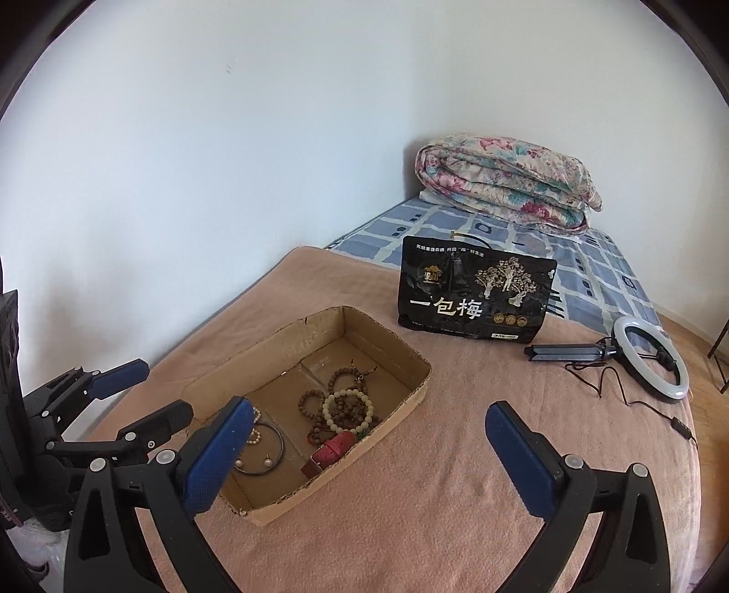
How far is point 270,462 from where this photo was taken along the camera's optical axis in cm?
26.3

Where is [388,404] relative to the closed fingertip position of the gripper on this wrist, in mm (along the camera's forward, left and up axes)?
(201, -24, -71)

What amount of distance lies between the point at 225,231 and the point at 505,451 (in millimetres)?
512

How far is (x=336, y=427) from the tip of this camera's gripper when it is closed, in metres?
0.184

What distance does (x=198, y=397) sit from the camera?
280mm

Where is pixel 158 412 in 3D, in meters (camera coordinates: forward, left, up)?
(0.122, 0.122, -0.055)

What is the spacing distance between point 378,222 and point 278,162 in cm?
43.0

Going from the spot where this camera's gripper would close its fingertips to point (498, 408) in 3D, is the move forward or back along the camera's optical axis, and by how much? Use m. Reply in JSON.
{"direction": "back", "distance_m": 0.033}

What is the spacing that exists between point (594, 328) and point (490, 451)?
414 millimetres

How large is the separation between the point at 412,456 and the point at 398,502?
5.7 cm

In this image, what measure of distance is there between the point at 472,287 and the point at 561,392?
21.3 cm

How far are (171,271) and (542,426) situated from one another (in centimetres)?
59.1

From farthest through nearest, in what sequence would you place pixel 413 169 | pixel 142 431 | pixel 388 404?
pixel 413 169, pixel 388 404, pixel 142 431

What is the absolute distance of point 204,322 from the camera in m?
0.459

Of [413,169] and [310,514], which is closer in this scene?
[310,514]

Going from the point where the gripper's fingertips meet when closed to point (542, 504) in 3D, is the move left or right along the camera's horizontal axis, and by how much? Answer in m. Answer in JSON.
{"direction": "right", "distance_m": 0.051}

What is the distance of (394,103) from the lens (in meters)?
0.757

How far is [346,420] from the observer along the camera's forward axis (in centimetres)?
30.4

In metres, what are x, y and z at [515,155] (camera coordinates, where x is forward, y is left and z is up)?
(0.764, -0.520, 0.565)

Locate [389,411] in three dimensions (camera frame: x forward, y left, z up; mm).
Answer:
(323, -27, -114)

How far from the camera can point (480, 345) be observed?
0.416 m

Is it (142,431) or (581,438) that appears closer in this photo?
(142,431)

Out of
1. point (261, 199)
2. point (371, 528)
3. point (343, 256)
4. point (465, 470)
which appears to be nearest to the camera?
point (371, 528)

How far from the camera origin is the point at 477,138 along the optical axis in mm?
822

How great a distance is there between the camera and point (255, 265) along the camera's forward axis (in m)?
0.537

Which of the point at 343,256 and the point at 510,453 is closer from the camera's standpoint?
the point at 510,453

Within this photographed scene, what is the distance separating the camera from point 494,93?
94.8cm
